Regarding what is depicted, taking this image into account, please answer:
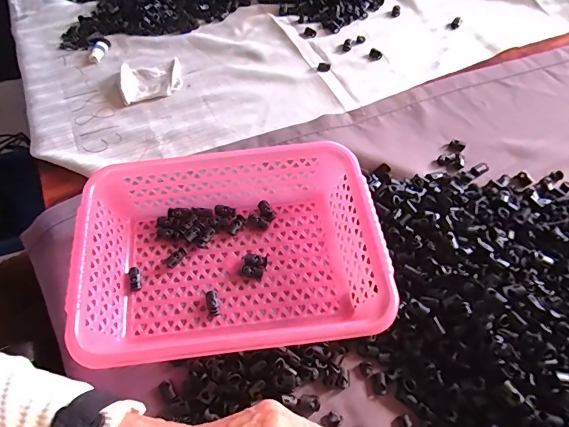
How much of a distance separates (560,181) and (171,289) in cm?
51.5

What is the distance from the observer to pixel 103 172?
415 millimetres

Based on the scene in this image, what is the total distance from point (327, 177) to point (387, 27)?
1.173 feet

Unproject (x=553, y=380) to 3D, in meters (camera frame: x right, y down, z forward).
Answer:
(0.238, 0.149, 0.357)

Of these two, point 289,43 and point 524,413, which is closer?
point 524,413

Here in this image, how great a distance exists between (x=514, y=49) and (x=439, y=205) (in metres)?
0.37

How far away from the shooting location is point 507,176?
0.52 metres

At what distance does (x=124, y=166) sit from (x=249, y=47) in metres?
0.33

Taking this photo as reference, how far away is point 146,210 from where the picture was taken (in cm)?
46.9

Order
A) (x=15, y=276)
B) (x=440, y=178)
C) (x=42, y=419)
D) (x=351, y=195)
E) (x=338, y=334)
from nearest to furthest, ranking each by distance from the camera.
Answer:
(x=42, y=419) < (x=338, y=334) < (x=351, y=195) < (x=440, y=178) < (x=15, y=276)

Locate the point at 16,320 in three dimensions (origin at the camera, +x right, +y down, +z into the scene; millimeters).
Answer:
(-599, 239, 793)

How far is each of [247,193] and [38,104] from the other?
0.37m

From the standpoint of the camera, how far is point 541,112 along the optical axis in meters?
0.58

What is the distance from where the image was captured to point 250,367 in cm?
37.6

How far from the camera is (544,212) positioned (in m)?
0.46

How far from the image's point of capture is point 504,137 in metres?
0.55

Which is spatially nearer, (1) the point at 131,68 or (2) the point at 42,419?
(2) the point at 42,419

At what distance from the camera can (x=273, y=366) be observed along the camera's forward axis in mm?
372

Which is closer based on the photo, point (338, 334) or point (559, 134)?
point (338, 334)

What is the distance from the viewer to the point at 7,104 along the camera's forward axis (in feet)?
4.17

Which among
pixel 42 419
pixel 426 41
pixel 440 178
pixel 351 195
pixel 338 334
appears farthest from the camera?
pixel 426 41

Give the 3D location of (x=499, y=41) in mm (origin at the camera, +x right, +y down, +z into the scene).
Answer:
(356, -287, 661)

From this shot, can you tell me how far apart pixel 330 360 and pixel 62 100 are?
54.3 centimetres
